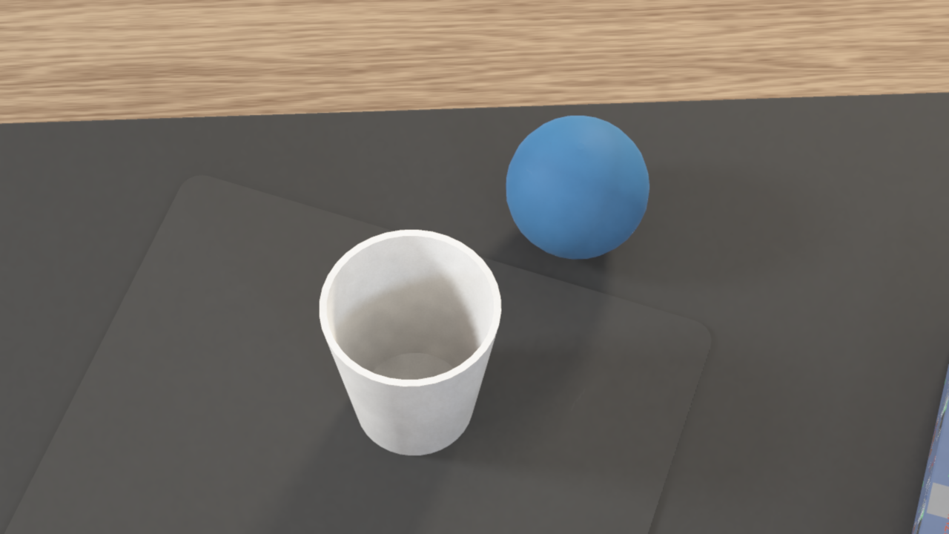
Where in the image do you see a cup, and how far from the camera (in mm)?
(411, 334), 964 mm

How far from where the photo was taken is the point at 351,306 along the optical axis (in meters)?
0.925

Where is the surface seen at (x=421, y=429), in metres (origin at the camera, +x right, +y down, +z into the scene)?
(-0.023, 0.070, 0.920)

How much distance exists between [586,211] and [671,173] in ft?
0.297

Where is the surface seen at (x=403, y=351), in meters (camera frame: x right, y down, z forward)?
(-0.032, 0.039, 0.973)

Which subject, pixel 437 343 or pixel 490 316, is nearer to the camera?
pixel 490 316

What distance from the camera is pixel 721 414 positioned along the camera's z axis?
37.99 inches

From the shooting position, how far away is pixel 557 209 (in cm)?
96.0

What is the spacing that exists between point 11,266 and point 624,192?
0.958 ft

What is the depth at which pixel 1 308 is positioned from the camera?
0.993 meters

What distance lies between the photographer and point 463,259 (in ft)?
2.989

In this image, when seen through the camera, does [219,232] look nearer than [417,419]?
No

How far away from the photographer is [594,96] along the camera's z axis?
6.816 ft

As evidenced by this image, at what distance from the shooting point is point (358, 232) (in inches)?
39.91

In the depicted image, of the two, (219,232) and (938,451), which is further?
(219,232)

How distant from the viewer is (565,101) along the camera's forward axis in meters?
2.074

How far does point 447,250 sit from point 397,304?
0.047 metres

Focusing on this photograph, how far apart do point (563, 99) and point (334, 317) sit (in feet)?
3.908
